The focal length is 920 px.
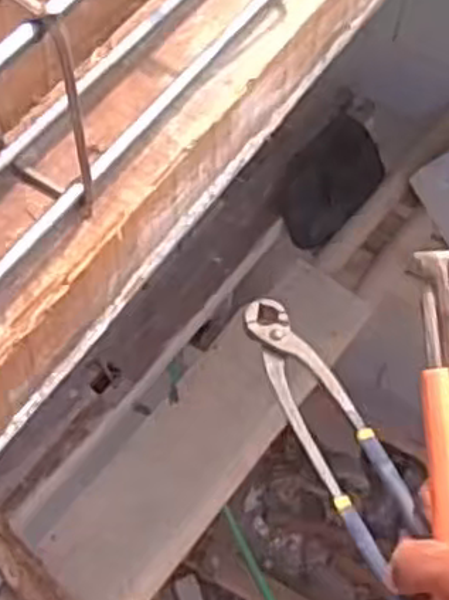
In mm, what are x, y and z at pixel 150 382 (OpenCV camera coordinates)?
(-133, 143, 1669)

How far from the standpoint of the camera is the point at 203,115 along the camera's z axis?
0.557 metres

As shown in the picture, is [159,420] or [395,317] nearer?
[159,420]

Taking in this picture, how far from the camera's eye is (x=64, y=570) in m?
1.496

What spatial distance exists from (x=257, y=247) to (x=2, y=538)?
70.7 centimetres

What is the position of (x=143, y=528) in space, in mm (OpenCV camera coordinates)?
(-134, 366, 1558)

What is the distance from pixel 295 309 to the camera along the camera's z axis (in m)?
1.831

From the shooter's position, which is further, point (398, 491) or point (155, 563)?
point (155, 563)

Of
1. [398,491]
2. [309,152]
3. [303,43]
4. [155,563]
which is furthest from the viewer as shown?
[309,152]

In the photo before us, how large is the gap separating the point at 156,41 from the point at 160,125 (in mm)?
80

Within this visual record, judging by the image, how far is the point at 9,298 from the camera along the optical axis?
47.9 cm

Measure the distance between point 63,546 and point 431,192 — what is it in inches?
38.59

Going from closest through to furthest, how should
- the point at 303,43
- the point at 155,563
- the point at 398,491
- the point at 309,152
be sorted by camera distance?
the point at 398,491
the point at 303,43
the point at 155,563
the point at 309,152

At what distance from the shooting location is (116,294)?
547mm

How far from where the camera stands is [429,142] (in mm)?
2046

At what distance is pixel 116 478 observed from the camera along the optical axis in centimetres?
157.9

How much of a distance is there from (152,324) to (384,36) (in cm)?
88.1

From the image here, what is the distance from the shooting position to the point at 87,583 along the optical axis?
150.3 centimetres

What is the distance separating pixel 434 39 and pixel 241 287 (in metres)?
0.724

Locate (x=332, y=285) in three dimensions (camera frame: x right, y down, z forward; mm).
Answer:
(212, -32, 1851)

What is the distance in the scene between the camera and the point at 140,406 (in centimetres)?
164.9

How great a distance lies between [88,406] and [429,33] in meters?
1.087

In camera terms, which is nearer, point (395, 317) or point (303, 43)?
point (303, 43)
